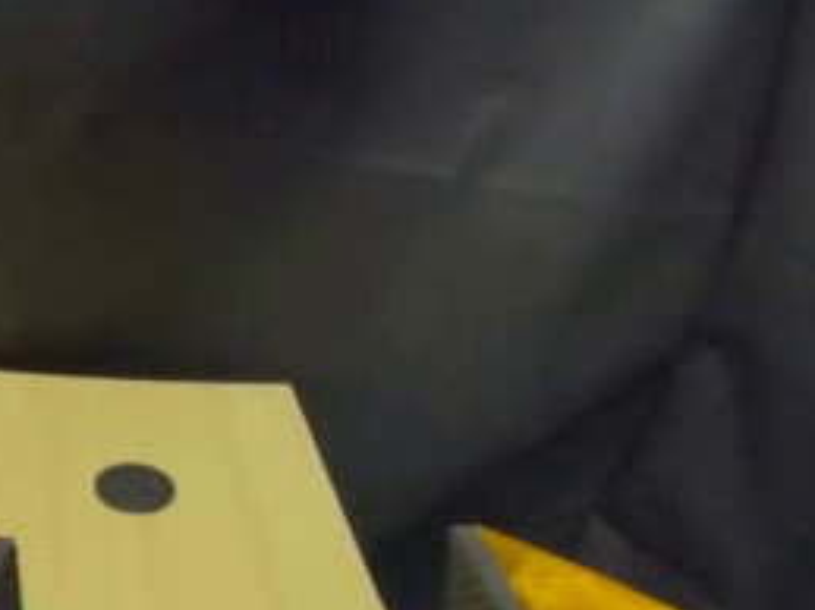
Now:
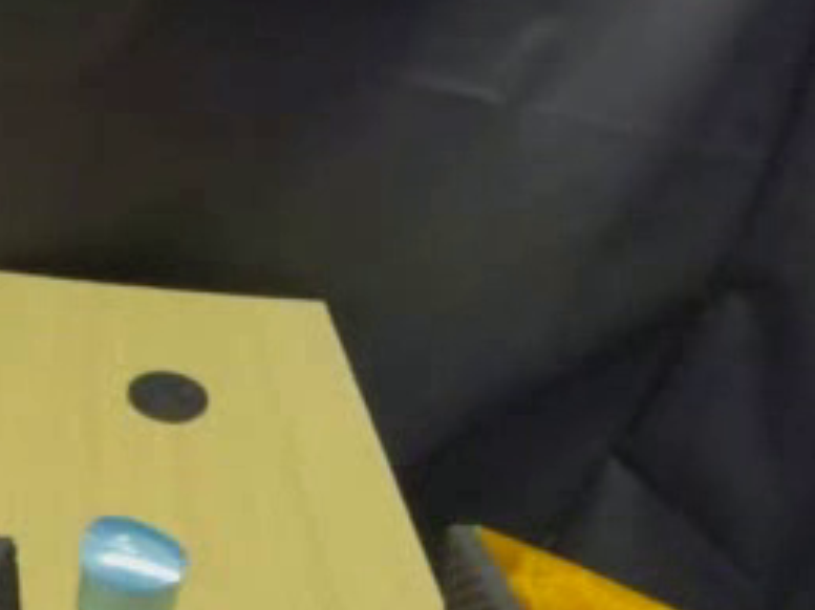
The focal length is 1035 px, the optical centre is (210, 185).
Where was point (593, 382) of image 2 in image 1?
[571, 446]
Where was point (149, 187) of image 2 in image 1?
[111, 278]
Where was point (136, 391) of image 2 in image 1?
[103, 484]
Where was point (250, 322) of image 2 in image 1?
[215, 410]
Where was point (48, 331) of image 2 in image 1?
[14, 427]
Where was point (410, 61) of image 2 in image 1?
[362, 142]
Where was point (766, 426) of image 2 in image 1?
[747, 480]
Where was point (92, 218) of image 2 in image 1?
[57, 311]
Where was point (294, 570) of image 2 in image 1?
out of view
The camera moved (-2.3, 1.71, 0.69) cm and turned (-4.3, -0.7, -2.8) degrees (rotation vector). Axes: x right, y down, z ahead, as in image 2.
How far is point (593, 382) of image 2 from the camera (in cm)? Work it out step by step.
Match in image 1: (571, 446)
Lens distortion: too large to triangulate
Estimated depth ≈ 92.9 cm
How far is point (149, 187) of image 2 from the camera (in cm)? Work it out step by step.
Match in image 1: (111, 278)
Lens distortion: too large to triangulate
Estimated depth ≈ 79.6 cm
